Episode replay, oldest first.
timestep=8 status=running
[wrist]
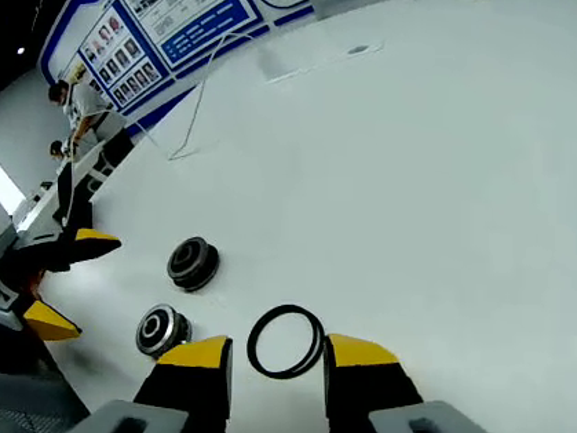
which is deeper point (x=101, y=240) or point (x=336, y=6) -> point (x=336, y=6)
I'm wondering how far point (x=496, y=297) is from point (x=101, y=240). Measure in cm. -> 29.8
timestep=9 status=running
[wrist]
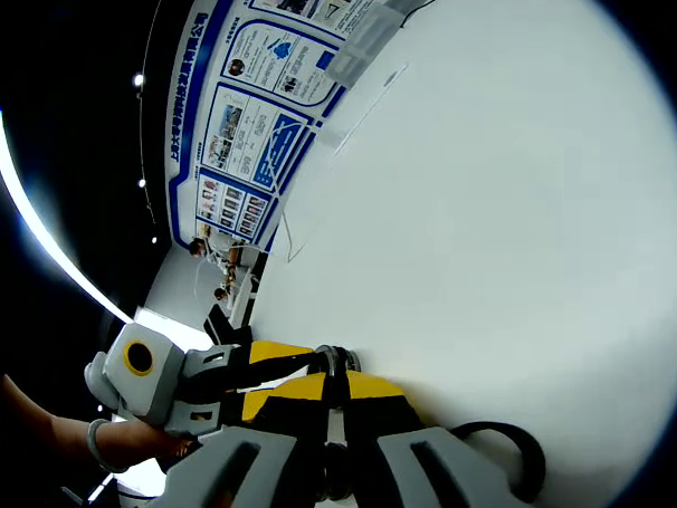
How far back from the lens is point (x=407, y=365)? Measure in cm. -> 9.9
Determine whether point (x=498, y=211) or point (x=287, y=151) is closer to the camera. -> point (x=498, y=211)
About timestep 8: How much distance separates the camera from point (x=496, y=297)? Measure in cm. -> 11.1
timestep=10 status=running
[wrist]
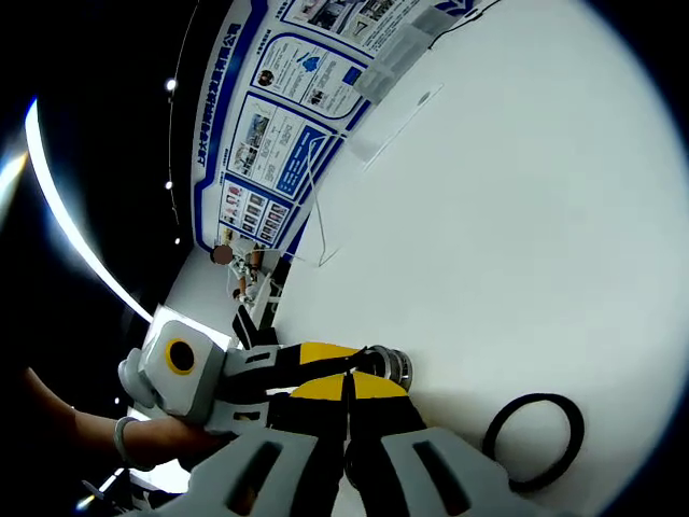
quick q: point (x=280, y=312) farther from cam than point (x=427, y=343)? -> Yes
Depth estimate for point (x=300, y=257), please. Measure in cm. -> 67.3
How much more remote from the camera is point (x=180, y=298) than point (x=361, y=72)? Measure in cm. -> 213.9
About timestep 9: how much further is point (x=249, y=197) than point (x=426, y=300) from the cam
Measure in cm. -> 275.6
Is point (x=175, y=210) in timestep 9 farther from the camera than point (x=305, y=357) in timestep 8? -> Yes
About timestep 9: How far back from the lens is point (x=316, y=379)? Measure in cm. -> 9.3
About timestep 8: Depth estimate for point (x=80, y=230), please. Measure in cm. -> 23.6
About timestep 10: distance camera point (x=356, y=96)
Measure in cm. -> 163.6
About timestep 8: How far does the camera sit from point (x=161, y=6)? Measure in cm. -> 191.5
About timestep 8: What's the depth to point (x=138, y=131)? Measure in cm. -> 323.2
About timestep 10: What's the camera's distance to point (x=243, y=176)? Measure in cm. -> 251.9
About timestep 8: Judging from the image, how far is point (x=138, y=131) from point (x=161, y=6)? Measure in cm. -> 172.8
